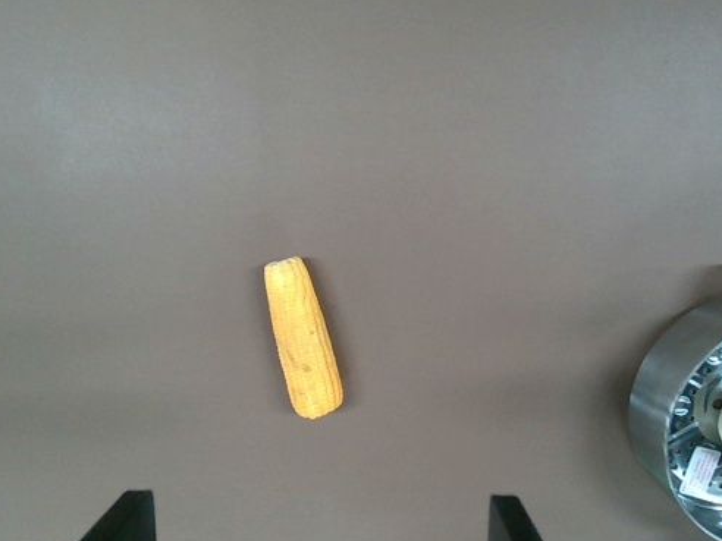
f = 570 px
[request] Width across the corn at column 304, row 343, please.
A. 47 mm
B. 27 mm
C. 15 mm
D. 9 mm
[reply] A
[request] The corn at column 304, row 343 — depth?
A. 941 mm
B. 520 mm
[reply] B
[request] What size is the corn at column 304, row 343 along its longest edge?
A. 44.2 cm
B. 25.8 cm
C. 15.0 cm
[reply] C
